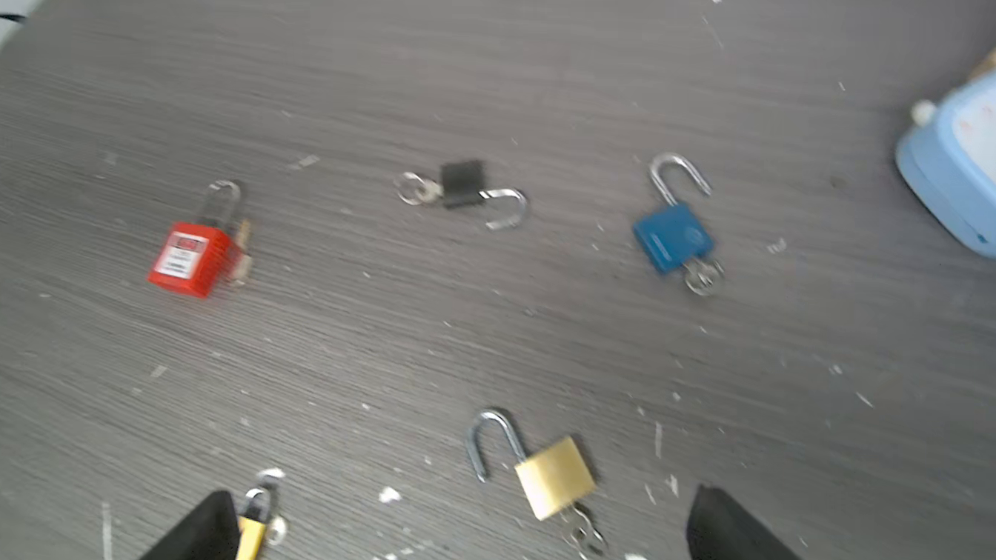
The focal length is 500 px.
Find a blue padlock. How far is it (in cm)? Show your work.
Position in the image: (670, 232)
Opposite edges: (634, 231), (700, 222)
Size in pixels = √((700 − 634)² + (231 − 222)²) = 67 px
Real size ≈ 4.0 cm
Depth = focal length × real size ÷ size in pixels = 500 × 4.0 ÷ 67 = 29.9 cm
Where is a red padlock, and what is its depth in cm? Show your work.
Position in the image: (200, 248)
Opposite edges: (180, 292), (235, 183)
Size in pixels = √((235 − 180)² + (292 − 183)²) = 122 px
Real size ≈ 9.5 cm
Depth = focal length × real size ÷ size in pixels = 500 × 9.5 ÷ 122 = 38.9 cm
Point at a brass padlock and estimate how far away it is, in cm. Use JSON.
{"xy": [556, 479], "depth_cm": 26.7}
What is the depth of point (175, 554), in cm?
7.5
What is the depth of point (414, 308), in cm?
33.3
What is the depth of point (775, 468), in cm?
26.0
